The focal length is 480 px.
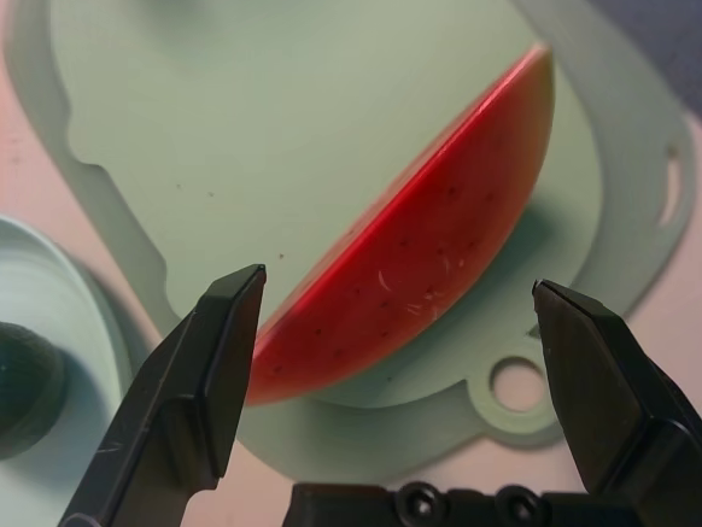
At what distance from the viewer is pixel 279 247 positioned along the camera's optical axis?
0.717ft

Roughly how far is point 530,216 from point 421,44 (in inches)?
3.49

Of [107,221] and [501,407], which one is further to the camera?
[107,221]

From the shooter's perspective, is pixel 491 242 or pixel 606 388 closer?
pixel 606 388

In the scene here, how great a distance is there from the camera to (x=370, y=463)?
0.631 feet

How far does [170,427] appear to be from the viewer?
7.8cm

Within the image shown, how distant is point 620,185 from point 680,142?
0.026 meters

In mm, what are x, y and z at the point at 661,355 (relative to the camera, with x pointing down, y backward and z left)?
(33, -165, -110)

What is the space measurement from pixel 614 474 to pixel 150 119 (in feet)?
0.827

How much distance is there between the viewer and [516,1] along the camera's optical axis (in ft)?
0.619

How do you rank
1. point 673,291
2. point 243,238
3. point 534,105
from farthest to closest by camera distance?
point 243,238 → point 673,291 → point 534,105

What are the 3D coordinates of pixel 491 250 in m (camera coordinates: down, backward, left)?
(-0.004, -0.155, -0.046)

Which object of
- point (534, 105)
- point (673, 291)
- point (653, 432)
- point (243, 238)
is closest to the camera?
point (653, 432)

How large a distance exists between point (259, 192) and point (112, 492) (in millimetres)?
174

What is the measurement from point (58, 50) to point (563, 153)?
0.279 m

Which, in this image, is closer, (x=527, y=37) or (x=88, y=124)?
(x=527, y=37)

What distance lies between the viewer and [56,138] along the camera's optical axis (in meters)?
0.268

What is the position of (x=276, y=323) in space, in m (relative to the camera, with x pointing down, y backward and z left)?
(0.018, -0.144, 0.022)

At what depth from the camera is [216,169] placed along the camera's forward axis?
23.3 cm

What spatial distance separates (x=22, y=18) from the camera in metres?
0.285

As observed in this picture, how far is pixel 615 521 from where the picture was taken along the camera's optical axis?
0.058m

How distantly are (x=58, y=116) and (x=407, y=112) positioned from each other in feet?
0.659

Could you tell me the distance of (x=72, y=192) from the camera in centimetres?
26.0
